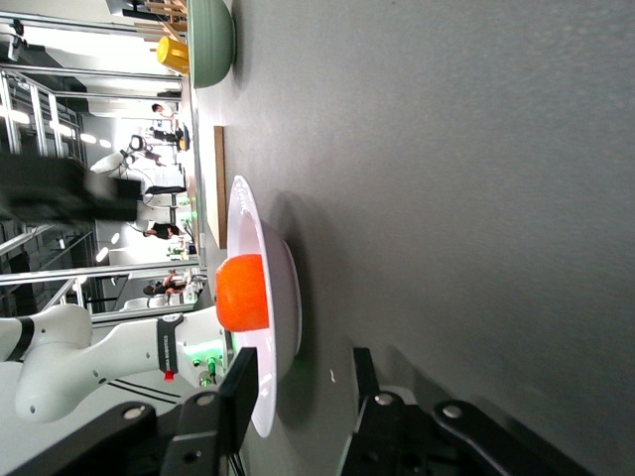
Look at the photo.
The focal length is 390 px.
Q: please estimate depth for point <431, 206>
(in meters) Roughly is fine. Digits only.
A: 0.14
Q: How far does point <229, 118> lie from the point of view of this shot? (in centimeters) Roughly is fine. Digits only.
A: 60
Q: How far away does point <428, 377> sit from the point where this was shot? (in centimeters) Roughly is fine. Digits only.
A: 15
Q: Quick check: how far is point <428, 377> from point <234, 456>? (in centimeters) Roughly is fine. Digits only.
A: 72
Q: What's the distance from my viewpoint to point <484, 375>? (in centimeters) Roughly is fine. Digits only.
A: 12
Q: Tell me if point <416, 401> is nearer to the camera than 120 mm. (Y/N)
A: N.
